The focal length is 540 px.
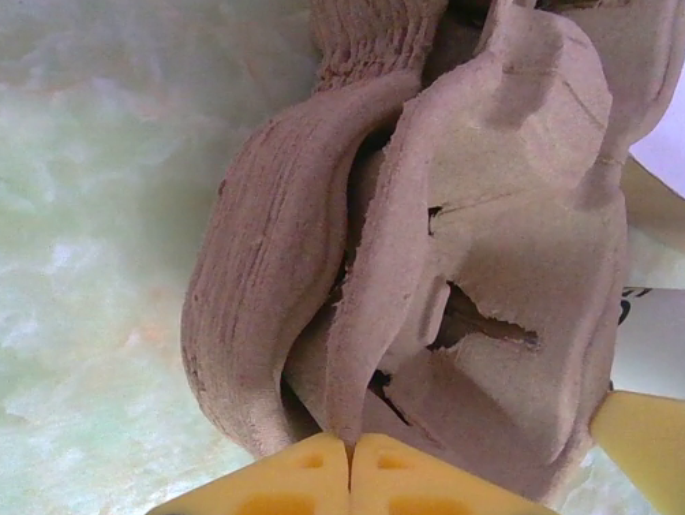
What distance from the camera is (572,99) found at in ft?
0.40

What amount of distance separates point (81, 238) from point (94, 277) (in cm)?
1.3

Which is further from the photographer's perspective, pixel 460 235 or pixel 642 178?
pixel 642 178

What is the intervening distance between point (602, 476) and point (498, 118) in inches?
11.44

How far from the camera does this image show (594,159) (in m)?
0.14

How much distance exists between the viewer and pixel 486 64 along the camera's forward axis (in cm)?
11.3

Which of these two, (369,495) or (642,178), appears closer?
(369,495)

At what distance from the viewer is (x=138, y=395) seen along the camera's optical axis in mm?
183

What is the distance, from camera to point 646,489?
0.13 meters

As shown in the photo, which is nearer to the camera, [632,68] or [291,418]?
[291,418]

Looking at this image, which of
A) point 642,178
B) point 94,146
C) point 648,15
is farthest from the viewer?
point 642,178

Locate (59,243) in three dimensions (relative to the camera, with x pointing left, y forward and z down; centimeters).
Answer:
(8.8, 16.7, -0.4)

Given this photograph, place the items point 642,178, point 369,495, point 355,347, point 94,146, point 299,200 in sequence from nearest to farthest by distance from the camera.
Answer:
point 369,495 < point 355,347 < point 299,200 < point 94,146 < point 642,178

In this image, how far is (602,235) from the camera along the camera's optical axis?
0.487 ft

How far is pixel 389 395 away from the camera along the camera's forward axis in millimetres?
148

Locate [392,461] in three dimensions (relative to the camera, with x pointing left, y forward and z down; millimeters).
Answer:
(-8, 81, 31)

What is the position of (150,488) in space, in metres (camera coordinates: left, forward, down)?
(0.067, 0.187, 0.081)

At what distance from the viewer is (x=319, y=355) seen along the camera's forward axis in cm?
11.6

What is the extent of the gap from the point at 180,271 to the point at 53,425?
6.3cm

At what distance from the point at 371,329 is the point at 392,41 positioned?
0.290ft

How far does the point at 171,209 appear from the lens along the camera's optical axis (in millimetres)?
183
